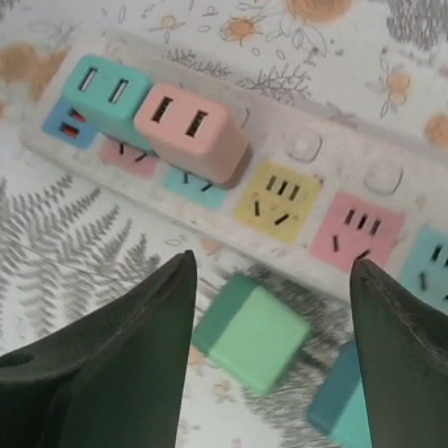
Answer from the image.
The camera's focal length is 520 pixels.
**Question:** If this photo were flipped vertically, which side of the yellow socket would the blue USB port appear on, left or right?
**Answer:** left

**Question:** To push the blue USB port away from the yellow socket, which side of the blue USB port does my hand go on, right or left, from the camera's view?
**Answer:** right

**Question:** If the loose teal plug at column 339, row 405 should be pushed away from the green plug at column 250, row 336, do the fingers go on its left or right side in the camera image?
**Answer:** left

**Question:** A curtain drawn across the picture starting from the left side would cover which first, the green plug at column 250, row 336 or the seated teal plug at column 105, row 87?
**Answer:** the seated teal plug

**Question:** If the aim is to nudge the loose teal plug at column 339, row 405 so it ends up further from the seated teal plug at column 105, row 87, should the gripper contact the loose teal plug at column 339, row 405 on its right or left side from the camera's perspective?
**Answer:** left

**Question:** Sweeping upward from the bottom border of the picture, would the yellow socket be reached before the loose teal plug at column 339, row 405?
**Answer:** no

